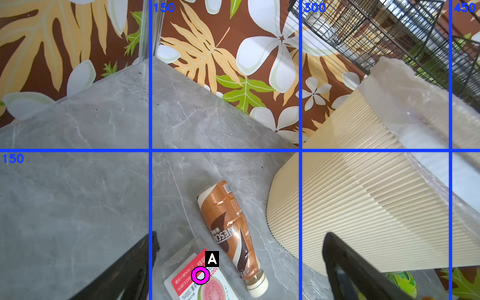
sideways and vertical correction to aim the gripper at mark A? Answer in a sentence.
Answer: To point right at mark A, I need to shift 4.6 cm left and 12.9 cm down.
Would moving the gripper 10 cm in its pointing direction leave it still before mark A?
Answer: No.
